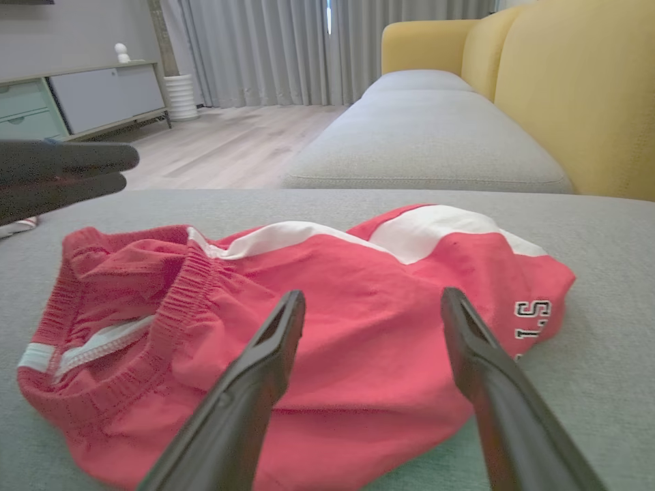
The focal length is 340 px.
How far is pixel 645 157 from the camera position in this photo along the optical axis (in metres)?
0.458

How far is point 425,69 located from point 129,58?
2294 millimetres

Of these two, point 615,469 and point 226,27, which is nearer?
point 615,469

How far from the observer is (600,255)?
10.34 inches

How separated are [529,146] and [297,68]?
11.162 ft

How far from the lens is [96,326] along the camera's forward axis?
229 millimetres

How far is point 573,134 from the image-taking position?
0.623 m

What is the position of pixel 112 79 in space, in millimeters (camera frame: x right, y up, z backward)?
(-1421, 1100, -2451)

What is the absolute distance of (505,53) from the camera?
1277 mm

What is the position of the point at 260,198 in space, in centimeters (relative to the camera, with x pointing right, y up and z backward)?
(-8.1, 5.7, -43.3)

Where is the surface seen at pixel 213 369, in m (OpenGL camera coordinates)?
(-0.055, -0.060, -0.165)

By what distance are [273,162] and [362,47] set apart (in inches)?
82.95

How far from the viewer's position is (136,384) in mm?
184

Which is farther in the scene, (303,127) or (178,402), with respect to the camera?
(303,127)

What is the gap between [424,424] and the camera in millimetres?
138

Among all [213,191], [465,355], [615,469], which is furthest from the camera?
[213,191]

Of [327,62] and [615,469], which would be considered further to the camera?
[327,62]

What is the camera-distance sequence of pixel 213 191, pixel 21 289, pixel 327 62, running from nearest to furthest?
pixel 21 289 → pixel 213 191 → pixel 327 62

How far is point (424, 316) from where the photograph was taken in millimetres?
168

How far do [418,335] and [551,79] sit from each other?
2.960 feet

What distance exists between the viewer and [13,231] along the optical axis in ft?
1.314

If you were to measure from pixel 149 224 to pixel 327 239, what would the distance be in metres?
0.258

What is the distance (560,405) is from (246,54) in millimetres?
4136
